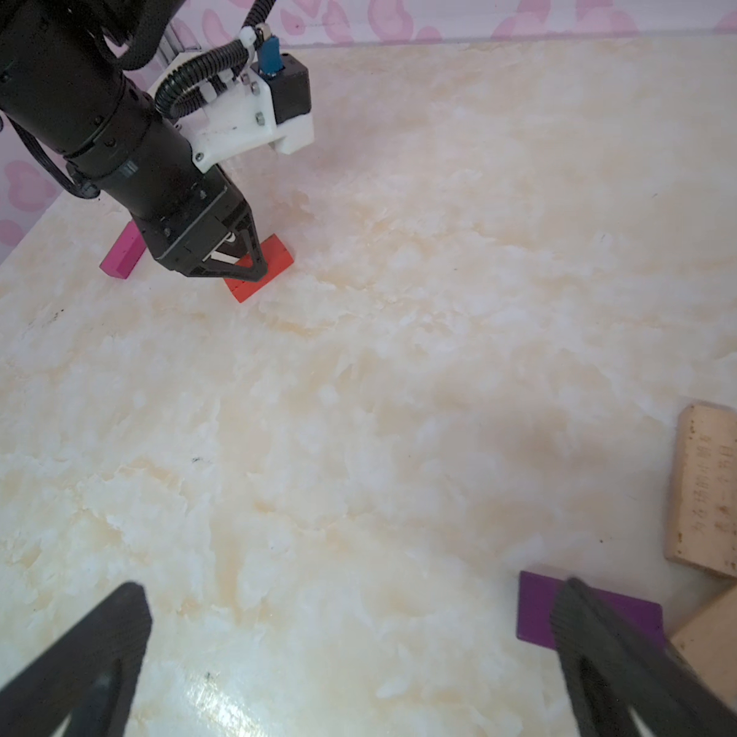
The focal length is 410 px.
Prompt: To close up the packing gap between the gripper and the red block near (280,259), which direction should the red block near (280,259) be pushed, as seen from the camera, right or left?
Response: right

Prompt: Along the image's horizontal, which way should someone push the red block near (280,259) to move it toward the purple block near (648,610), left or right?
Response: right

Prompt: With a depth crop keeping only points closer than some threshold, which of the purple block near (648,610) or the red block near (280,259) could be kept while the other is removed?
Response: the purple block

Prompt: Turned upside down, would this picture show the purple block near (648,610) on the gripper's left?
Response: yes

